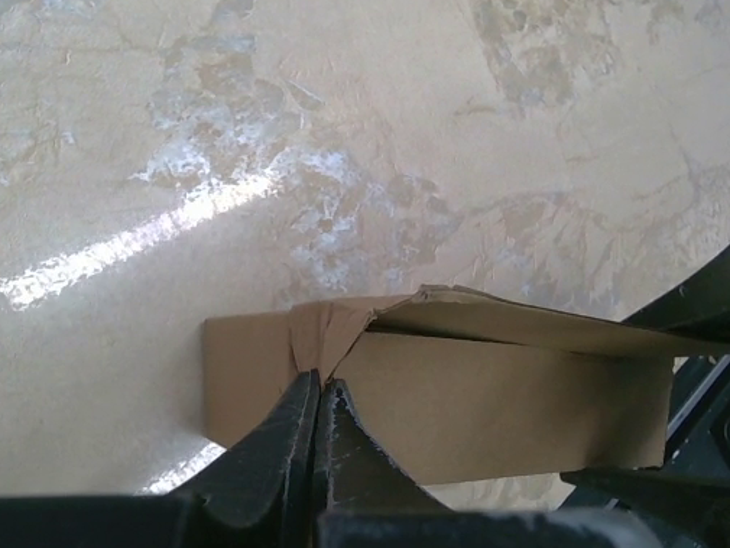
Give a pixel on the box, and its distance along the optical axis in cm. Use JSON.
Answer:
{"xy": [487, 399], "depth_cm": 18.5}

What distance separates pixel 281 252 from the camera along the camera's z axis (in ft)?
0.872

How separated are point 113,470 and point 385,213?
176 mm

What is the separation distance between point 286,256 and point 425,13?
0.576 ft

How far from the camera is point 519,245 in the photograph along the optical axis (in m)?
0.349

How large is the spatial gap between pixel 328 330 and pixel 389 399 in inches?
1.18

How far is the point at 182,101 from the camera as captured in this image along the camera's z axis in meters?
0.252

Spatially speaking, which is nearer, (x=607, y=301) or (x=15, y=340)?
(x=15, y=340)

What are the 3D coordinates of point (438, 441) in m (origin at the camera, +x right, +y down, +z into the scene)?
(0.023, 0.052, 0.175)

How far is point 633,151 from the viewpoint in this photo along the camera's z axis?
1.395ft

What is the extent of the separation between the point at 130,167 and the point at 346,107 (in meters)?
0.115

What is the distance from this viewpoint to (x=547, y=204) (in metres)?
0.367

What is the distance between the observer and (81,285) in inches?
8.63

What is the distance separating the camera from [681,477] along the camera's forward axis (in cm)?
18.4

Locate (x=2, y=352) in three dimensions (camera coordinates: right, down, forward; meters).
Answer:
(-0.134, 0.029, 0.202)

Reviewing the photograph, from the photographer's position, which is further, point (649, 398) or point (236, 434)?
point (649, 398)

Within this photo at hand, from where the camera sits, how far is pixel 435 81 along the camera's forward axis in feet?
1.089

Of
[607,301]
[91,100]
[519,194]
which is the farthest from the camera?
[607,301]
